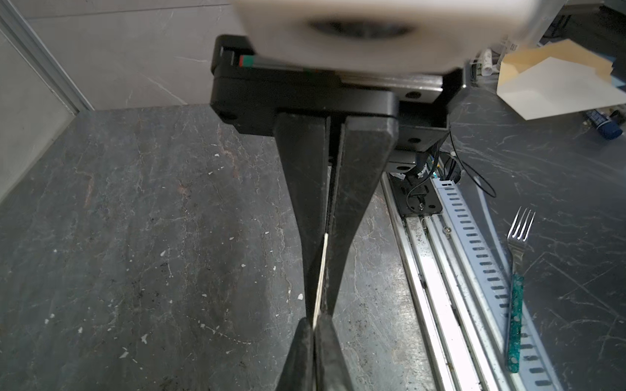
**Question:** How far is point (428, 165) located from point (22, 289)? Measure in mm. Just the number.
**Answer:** 665

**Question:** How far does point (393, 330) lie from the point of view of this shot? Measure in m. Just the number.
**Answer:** 0.316

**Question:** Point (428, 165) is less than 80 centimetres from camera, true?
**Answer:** yes

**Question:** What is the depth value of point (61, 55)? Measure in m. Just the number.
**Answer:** 0.581

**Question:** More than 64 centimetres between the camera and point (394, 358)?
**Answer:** no

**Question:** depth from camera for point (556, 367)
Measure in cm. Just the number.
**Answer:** 28.5

